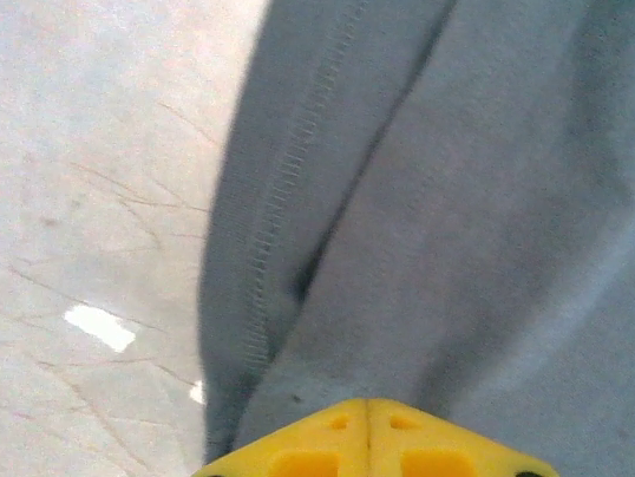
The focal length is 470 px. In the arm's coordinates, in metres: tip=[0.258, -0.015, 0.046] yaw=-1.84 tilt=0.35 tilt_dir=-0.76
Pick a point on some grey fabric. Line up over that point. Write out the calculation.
Grey fabric: at (517, 201)
Where the gripper would land: (354, 383)
Error right in the picture: about 0.042 m
Error up in the picture: about 0.043 m
Picture right, in the arm's axes = (cos(yaw), sin(yaw)) = (cos(-1.84), sin(-1.84)) = (-0.266, -0.964)
Picture up, in the arm's axes = (-sin(yaw), cos(yaw)) = (0.964, -0.266)
Move = error right * picture right + error up * picture up = 0.042 * (-0.266, -0.964) + 0.043 * (0.964, -0.266) = (0.030, -0.052) m
New position = tip + move = (0.258, -0.015) + (0.030, -0.052) = (0.288, -0.067) m
Distance to move = sqrt(0.030^2 + (-0.052)^2) = 0.060 m
Lined up already (within 0.02 m)? 0.060 >= 0.02, so no
